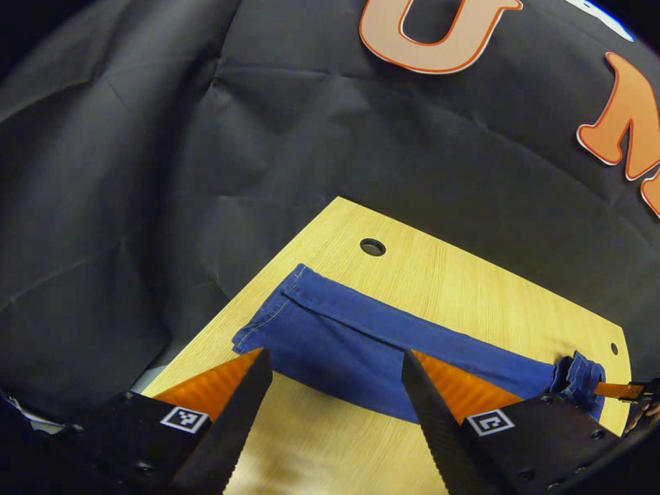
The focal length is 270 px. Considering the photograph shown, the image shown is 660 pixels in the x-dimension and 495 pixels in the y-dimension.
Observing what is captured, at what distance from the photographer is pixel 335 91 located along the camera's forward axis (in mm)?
424

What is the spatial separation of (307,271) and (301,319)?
10.2 centimetres

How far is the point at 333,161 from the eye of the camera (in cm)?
54.9

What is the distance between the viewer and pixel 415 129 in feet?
1.435

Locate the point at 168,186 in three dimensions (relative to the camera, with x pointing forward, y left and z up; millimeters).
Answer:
(483, 352, 149)

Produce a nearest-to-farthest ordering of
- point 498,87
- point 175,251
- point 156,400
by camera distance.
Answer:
point 156,400
point 498,87
point 175,251

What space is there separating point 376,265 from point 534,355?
16.40 inches

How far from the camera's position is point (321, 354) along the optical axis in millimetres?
330

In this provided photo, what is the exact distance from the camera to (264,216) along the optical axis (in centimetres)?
67.6

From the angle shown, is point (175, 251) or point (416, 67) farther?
point (175, 251)

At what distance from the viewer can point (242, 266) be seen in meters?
0.752

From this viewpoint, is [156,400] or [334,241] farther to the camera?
[334,241]

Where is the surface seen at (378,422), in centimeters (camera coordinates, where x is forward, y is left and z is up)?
(26.5, -6.0, -25.5)

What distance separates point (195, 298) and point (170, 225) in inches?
13.12

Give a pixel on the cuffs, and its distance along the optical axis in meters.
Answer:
(274, 319), 0.356 meters

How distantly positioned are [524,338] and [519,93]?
21.54 inches

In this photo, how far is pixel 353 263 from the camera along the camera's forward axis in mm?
498

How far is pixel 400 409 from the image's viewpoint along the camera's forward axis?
0.924ft
